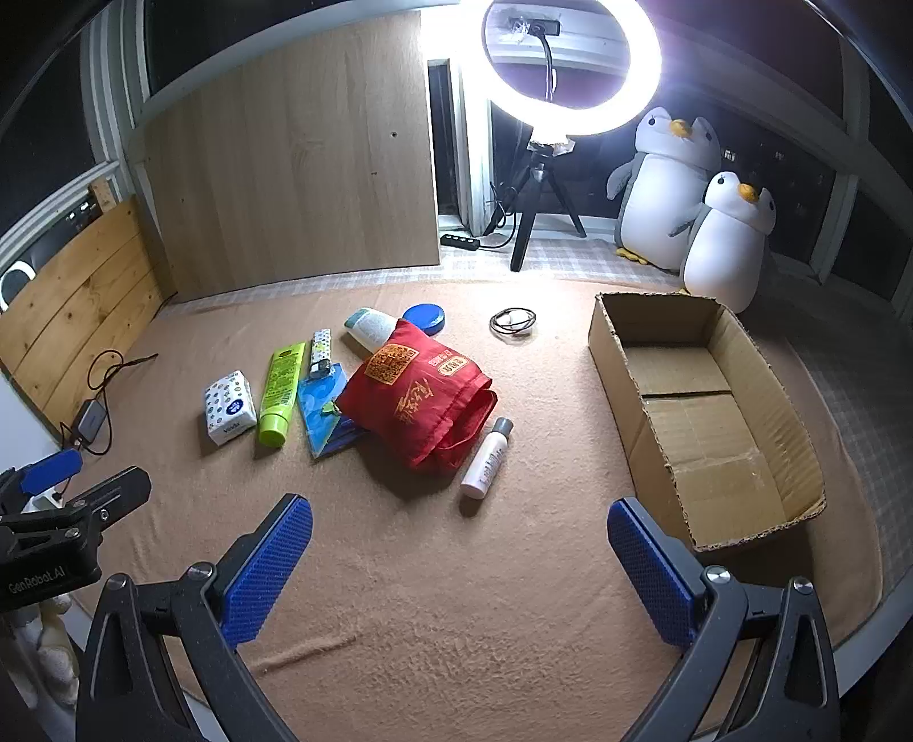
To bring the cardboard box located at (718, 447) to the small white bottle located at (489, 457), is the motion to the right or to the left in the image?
left

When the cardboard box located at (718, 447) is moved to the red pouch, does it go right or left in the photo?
left

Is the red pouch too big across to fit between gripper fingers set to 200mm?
no

